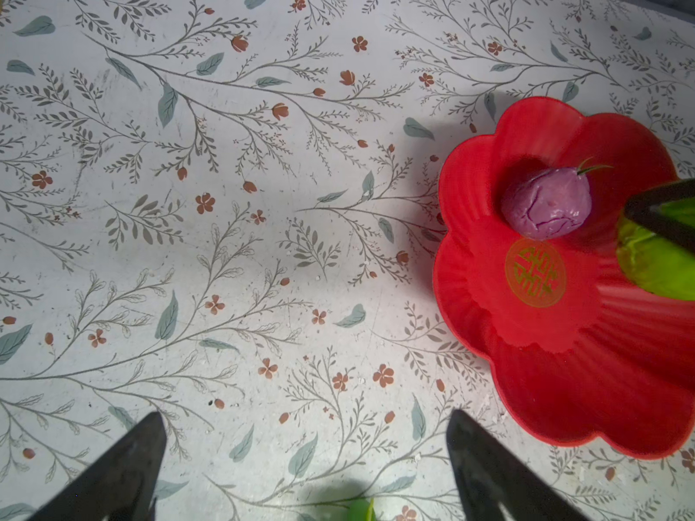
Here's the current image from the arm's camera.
Is nudging the purple ball to the right in the camera frame the way to close the gap between it and the gripper?
Answer:
No
Which side edge, right or left, would the purple ball leave the frame through if it took the longest horizontal path out?
Answer:
Left
